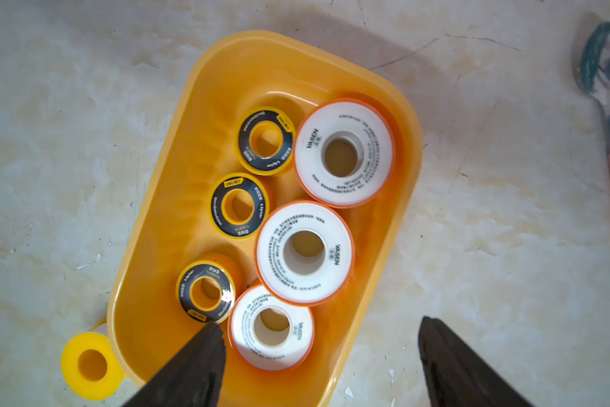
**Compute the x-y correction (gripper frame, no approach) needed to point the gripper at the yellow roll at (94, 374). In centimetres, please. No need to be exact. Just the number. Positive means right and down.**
-20, +15

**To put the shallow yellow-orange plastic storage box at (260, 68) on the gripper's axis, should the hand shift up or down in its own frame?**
up

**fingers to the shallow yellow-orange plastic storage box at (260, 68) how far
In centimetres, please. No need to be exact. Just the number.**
18

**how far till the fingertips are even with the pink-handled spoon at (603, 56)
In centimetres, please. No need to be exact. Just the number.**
18

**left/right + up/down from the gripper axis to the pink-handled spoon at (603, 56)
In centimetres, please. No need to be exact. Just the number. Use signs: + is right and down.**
+24, -9

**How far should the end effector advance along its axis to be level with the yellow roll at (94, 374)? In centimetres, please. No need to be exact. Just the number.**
7

